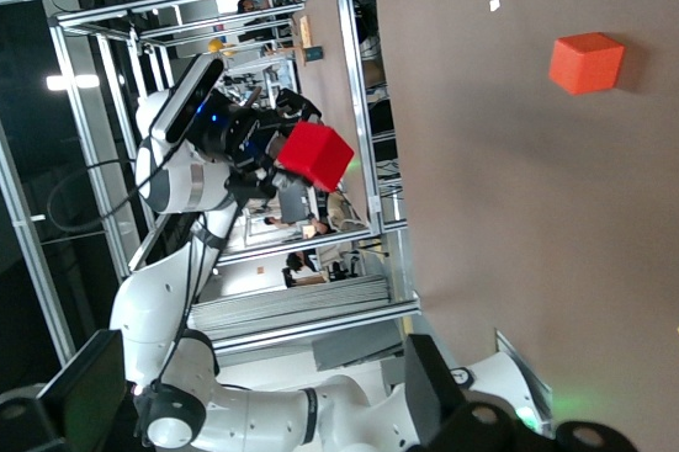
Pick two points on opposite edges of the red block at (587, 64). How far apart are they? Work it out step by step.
True size ≈ 6.5 cm
Edges: (587, 33), (587, 91)
Size in pixels = 91 - 33 = 58 px
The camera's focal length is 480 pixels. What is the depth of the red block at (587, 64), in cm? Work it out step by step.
Depth = focal length * true size / size in pixels = 480 * 6.5 / 58 = 53.8 cm
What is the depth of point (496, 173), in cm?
85.6
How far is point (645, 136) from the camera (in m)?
0.497
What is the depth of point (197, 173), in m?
0.545
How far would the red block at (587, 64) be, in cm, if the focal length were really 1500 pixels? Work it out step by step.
Depth = focal length * true size / size in pixels = 1500 * 6.5 / 58 = 168.1 cm
